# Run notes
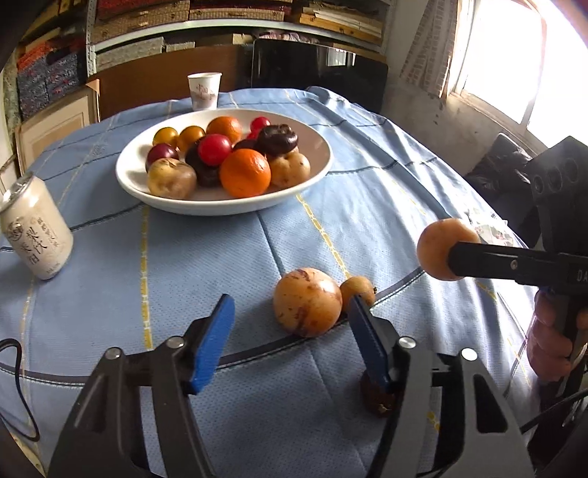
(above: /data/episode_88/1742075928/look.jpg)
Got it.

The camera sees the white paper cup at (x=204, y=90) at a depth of 0.360 m.
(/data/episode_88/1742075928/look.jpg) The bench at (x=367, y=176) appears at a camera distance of 0.289 m.
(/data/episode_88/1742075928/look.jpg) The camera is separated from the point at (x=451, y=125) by 1.033 m.
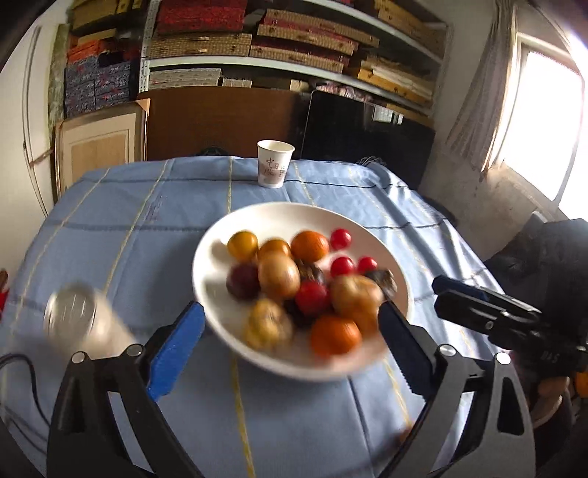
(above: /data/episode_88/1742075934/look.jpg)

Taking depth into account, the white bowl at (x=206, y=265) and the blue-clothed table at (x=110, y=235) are 0.188 m apart.
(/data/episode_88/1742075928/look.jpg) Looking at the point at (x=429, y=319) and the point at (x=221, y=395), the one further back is the point at (x=429, y=319).
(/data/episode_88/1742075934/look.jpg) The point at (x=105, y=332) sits 0.108 m from the camera.
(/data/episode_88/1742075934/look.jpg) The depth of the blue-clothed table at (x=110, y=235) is 0.264 m.
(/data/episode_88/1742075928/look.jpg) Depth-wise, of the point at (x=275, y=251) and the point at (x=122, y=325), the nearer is the point at (x=122, y=325).
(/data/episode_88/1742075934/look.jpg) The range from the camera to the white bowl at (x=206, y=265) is 0.233 m.
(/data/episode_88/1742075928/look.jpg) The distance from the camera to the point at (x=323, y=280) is 0.135 m.
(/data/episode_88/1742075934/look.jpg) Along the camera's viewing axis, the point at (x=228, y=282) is 0.216 m out.
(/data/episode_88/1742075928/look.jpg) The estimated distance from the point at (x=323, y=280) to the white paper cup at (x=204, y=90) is 0.447 m.
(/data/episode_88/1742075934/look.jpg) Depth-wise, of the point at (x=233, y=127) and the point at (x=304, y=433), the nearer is the point at (x=304, y=433).
